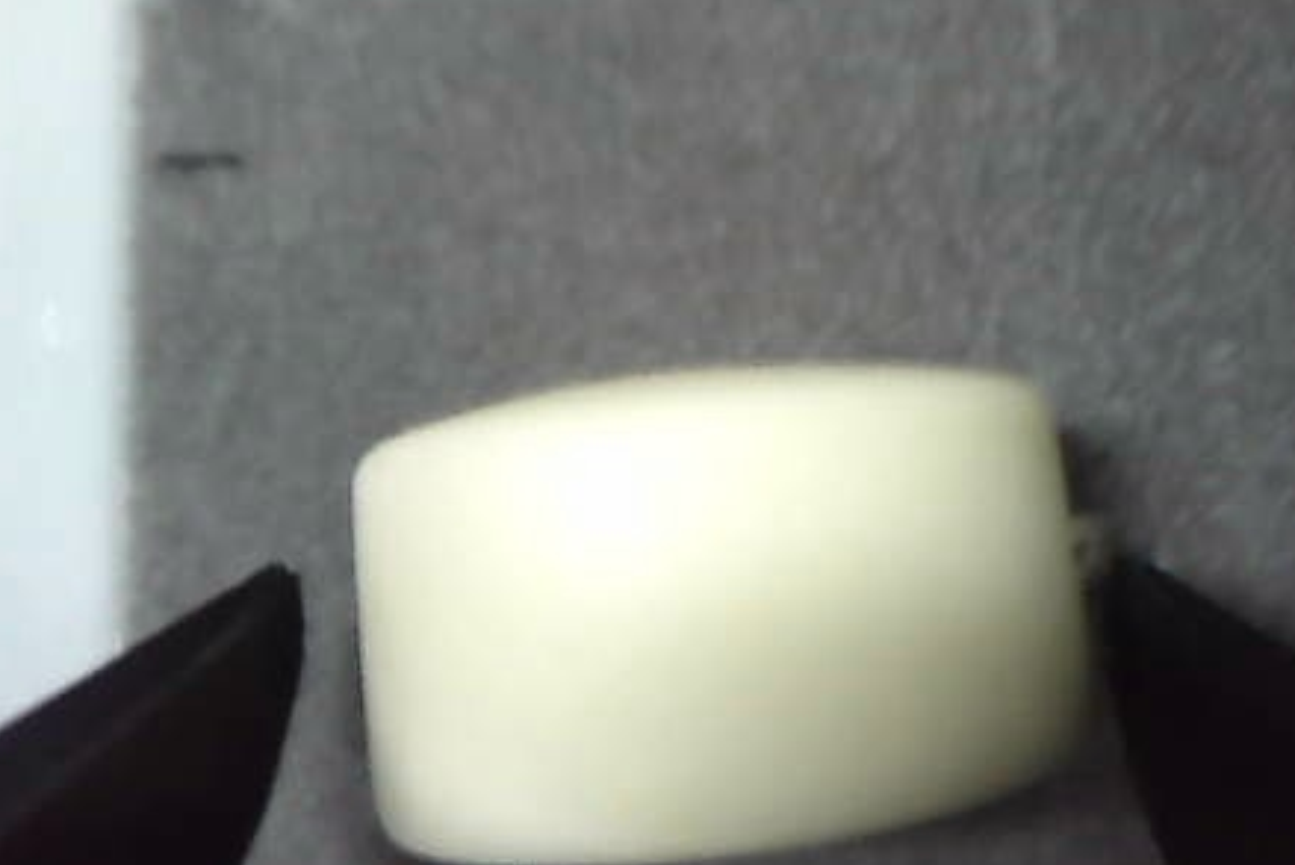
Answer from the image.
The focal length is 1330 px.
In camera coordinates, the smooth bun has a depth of 9.4 centimetres.
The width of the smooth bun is 3.4 centimetres.
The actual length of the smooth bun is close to 6.0 centimetres.
